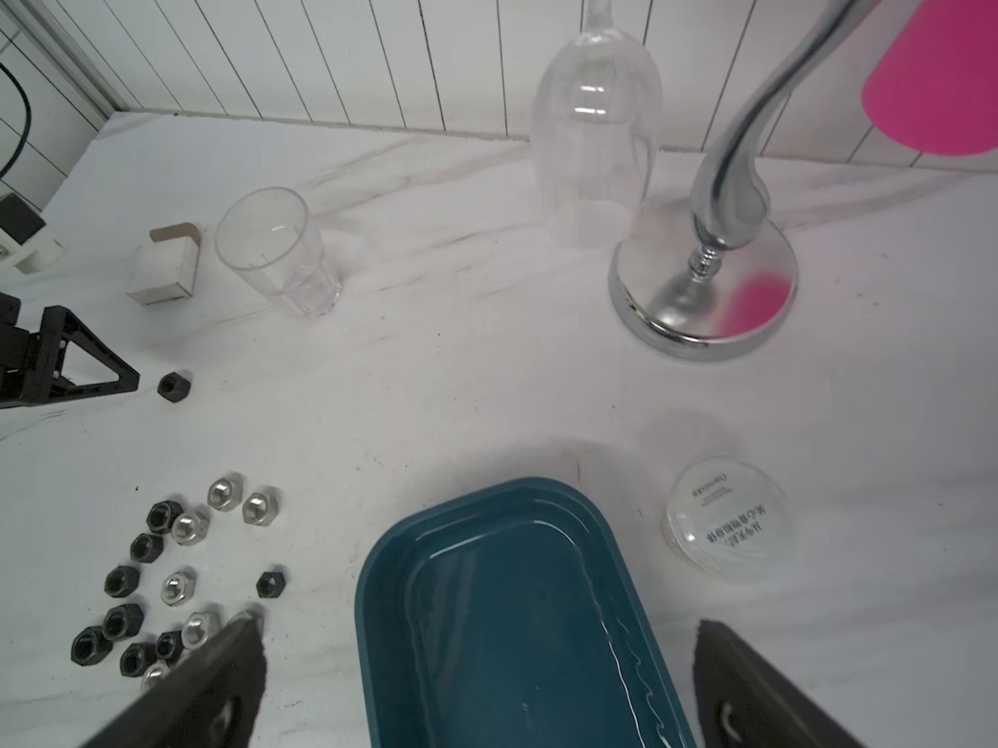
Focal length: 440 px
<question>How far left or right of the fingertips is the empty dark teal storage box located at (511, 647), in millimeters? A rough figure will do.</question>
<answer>right: 20mm</answer>
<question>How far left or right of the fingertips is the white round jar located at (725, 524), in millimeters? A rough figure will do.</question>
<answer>right: 146mm</answer>
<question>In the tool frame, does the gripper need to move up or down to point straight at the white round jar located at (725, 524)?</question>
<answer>down</answer>
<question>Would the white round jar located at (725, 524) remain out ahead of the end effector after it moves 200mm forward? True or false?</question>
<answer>false</answer>
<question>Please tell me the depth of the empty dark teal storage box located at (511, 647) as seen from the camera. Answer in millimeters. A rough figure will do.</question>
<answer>~304mm</answer>
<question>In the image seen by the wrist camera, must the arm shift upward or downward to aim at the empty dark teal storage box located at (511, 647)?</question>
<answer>down</answer>
